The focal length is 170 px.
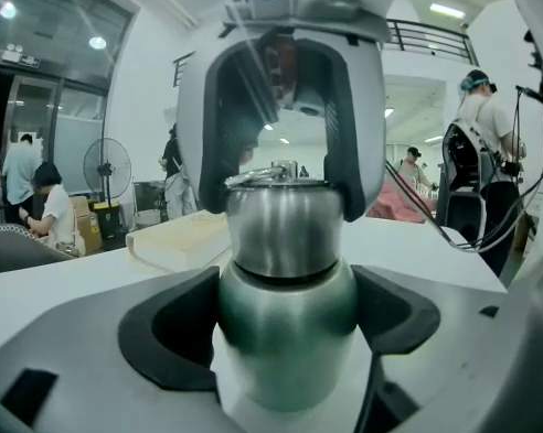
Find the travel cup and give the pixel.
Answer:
(286, 357)

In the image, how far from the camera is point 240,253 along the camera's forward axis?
73 mm

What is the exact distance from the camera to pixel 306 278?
66mm

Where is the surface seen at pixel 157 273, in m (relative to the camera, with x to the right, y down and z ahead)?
(-0.165, 0.087, 0.217)

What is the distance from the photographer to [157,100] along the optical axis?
8.689 ft

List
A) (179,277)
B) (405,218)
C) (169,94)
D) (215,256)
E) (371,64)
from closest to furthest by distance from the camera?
1. (371,64)
2. (179,277)
3. (215,256)
4. (405,218)
5. (169,94)

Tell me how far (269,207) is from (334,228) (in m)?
0.029

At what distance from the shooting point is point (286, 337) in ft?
0.204

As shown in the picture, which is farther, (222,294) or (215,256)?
(215,256)

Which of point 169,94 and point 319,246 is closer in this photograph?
point 319,246

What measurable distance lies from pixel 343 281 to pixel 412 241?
304 millimetres

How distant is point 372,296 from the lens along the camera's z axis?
0.068 m

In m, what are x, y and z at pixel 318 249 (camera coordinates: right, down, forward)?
(0.018, 0.013, 0.063)

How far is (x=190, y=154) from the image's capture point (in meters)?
0.060

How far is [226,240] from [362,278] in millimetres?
264

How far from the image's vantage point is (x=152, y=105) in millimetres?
2595

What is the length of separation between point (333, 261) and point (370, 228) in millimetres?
360

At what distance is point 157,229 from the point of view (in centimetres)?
28.9
